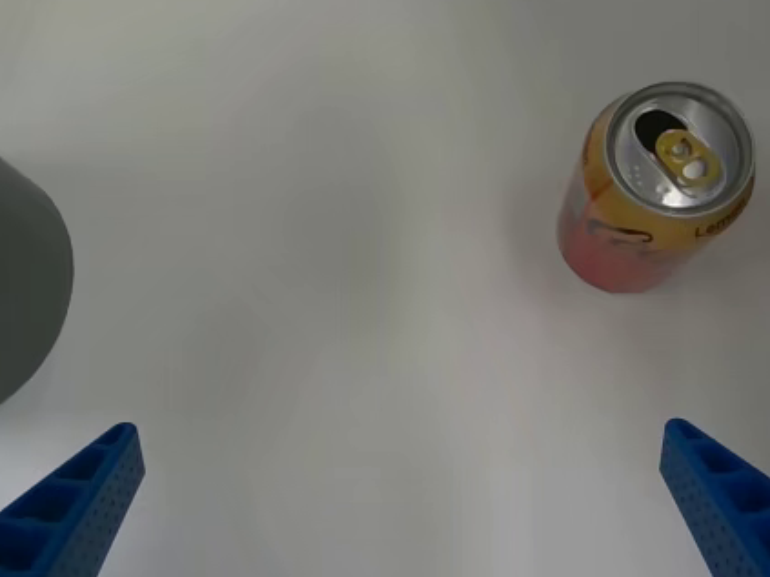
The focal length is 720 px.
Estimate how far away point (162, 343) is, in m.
0.390
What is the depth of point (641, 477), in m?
0.345
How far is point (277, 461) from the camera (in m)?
0.366
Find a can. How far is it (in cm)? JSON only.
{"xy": [656, 193], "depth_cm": 26.4}
